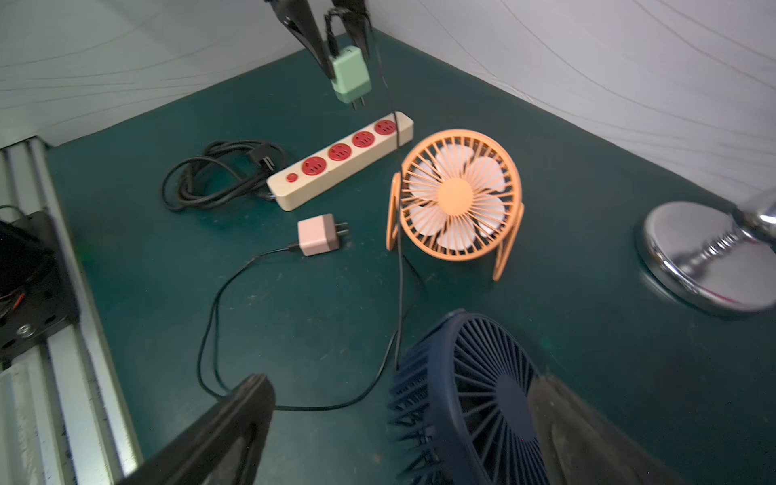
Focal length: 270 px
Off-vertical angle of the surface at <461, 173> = 56°
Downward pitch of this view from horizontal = 55°
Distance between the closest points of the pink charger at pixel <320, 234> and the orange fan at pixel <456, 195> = 66 mm
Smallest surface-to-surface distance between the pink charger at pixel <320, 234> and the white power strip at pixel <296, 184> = 40 mm
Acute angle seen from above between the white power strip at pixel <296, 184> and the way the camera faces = 51°
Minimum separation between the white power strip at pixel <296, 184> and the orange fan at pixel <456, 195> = 46 mm
